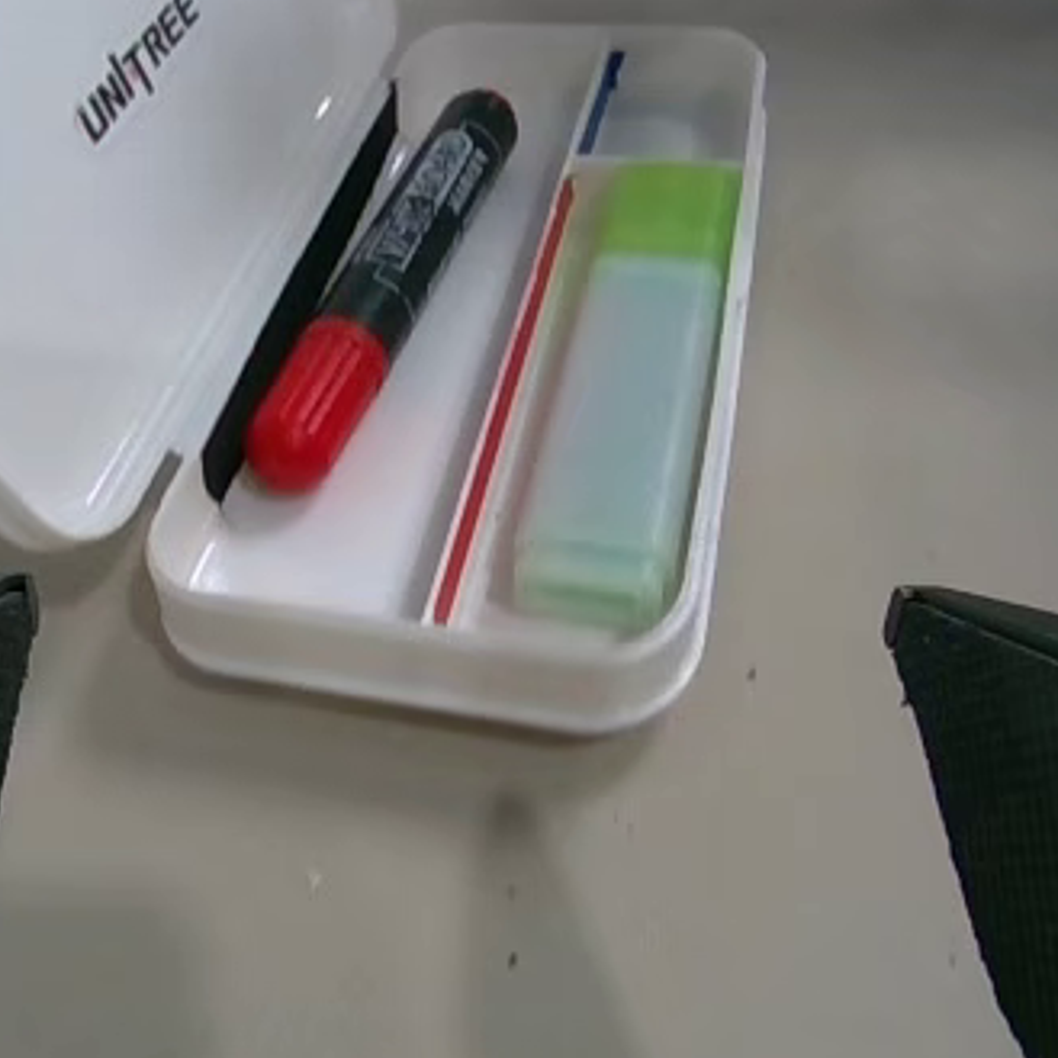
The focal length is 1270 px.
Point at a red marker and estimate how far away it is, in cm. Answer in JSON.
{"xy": [336, 371], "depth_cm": 22.8}
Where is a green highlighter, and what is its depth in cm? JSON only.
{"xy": [615, 474], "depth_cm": 20.8}
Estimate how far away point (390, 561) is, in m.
0.21
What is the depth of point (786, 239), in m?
0.27
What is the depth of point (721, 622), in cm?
19.9
